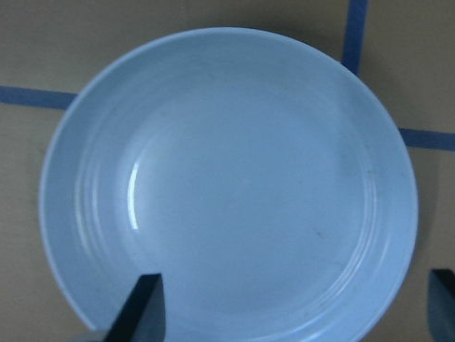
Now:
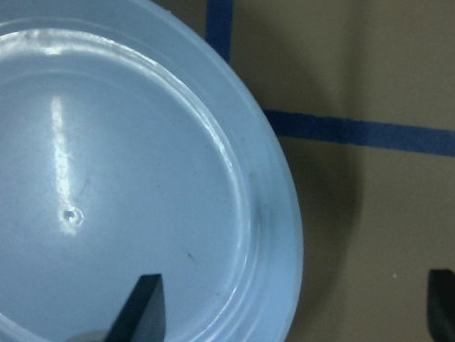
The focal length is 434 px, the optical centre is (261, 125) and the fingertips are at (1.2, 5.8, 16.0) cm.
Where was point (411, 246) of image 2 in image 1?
out of view
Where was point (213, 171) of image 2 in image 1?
[342, 171]
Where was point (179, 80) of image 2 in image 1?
[324, 107]
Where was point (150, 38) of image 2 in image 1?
[308, 78]
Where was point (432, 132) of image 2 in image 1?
out of view
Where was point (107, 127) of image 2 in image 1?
[266, 139]
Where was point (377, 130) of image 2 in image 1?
[454, 139]
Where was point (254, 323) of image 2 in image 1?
[368, 281]
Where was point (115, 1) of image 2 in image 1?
[291, 54]
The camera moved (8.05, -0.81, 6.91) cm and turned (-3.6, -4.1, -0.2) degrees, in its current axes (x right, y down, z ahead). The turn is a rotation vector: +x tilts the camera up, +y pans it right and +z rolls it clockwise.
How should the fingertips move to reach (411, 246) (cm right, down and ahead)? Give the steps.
In image 1: out of view, so can't triangulate
Depth ≈ 17.1 cm
Right of the camera = (x - centre x) × depth / focal length = (411 - 261) × 17.1 / 434 = 5.9 cm
Down from the camera = (y - centre y) × depth / focal length = (246 - 125) × 17.1 / 434 = 4.8 cm
From the fingertips = (right, down, depth) - fingertips = (5.9, 4.8, 17.1) - (1.2, 5.8, 16.0) = (4.7, -1.0, 1.1) cm
Between the fingers? maybe
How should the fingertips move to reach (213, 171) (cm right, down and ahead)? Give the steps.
In image 1: (342, 171)
Lens distortion: small
With the camera's turn undone = (342, 171) rotated by (3.6, 4.1, 0.2) degrees = (374, 144)
Shift in x = 374 - 213 = 161 px
Pixels from centre = 374 - 261 = 113 px
Depth = (focal length × move right - pixels from centre × move ahead) / shift = (434 × 8.05 - 113 × 6.91) / 161 = (3493.7 - 780.83) / 161 = 2712.87 / 161 = 16.9 cm
Right of the camera = (x - centre x) × depth / focal length = (213 - 261) × 16.9 / 434 = -1.9 cm
Down from the camera = (y - centre y) × depth / focal length = (171 - 125) × 16.9 / 434 = 1.8 cm
From the fingertips = (right, down, depth) - fingertips = (-1.9, 1.8, 16.9) - (1.2, 5.8, 16.0) = (-3.1, -4.0, 0.9) cm
Between the fingers? no
